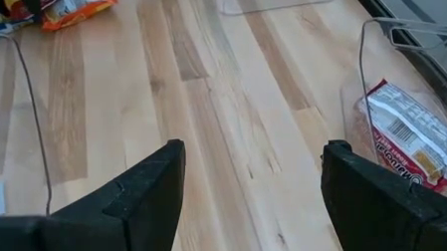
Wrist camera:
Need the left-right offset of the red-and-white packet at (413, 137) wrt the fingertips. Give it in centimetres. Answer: Estimate: 20.1 centimetres right.
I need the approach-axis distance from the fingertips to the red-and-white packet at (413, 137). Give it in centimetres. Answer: 21.8 centimetres in the pointing direction.
